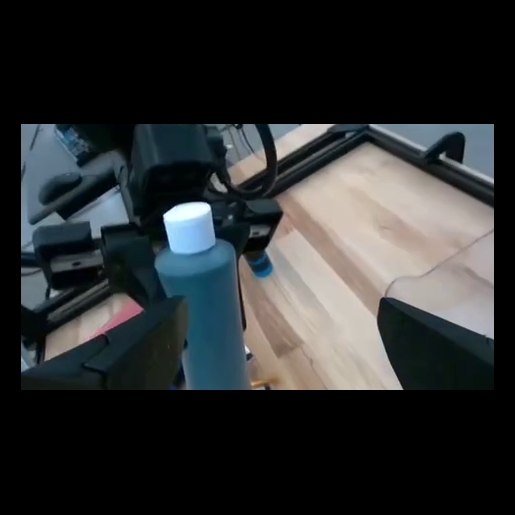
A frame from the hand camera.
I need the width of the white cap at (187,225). Roughly 2.7 cm
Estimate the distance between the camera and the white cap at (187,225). Roughly 17.1 cm
